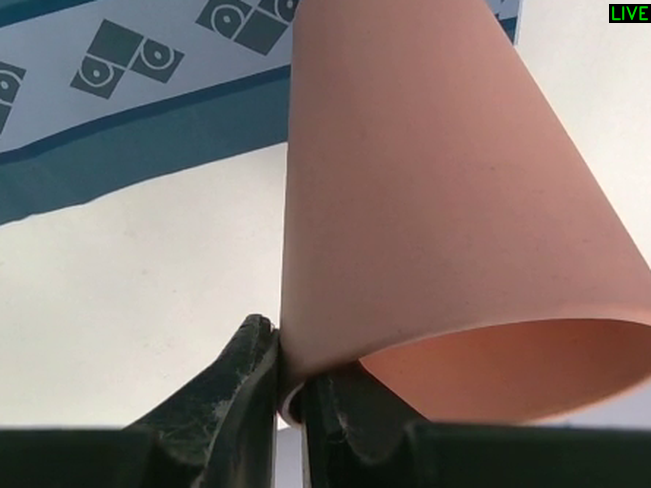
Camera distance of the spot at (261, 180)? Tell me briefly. 0.272 m or so.
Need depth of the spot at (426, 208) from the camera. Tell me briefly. 0.104 m.
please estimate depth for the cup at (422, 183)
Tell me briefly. Roughly 0.108 m.
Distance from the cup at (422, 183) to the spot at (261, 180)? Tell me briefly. I get 0.172 m.
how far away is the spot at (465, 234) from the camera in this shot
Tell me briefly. About 0.099 m from the camera.
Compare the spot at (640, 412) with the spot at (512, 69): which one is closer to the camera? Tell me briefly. The spot at (512, 69) is closer.
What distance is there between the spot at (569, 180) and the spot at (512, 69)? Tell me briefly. About 0.037 m, straight-line.
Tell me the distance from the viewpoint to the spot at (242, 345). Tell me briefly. 0.113 m or so.
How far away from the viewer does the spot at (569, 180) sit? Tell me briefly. It's roughly 0.112 m from the lens.
